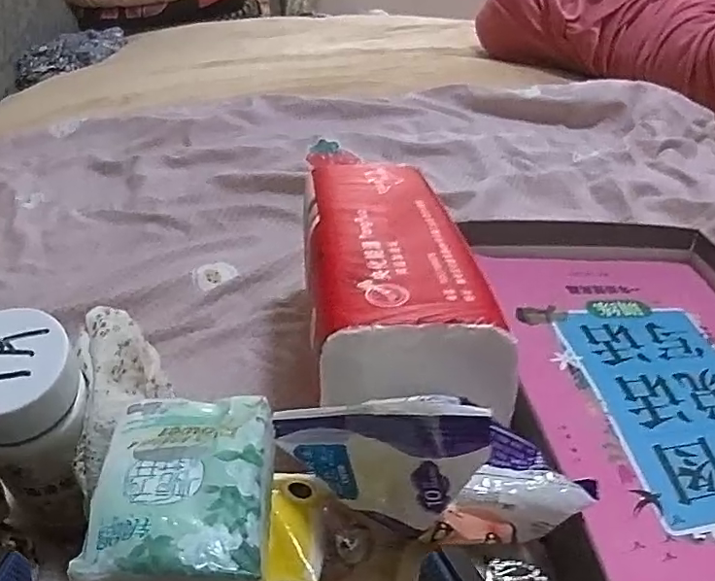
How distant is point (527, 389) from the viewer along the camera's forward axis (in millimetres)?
301

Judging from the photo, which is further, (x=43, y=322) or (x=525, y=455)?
(x=525, y=455)

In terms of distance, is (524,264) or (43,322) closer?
(43,322)

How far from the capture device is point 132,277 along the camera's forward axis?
395 millimetres

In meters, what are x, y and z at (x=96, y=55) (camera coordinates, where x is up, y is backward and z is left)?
(0.622, -1.342, 0.620)

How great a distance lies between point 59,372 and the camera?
0.172 metres

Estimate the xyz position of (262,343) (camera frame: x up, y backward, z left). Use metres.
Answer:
(-0.030, -0.339, 0.054)

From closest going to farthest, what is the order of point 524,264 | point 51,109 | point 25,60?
point 524,264 → point 51,109 → point 25,60

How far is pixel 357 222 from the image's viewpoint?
280 mm

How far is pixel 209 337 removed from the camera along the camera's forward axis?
0.341 meters

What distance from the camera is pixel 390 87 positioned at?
87.4 cm

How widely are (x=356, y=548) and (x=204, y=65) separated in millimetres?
1065

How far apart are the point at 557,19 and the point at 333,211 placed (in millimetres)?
960

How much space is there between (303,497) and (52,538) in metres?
0.113

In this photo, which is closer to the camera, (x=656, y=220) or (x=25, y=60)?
(x=656, y=220)

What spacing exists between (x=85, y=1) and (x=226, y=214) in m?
1.637

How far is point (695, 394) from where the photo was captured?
11.80 inches

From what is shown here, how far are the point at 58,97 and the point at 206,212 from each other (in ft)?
2.267

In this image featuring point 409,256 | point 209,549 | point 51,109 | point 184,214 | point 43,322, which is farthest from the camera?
point 51,109

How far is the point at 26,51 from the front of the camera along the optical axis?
1.282m

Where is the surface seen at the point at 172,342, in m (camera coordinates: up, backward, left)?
(-0.029, -0.337, 0.107)

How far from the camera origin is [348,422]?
0.177m

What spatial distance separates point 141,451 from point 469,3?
3111 mm
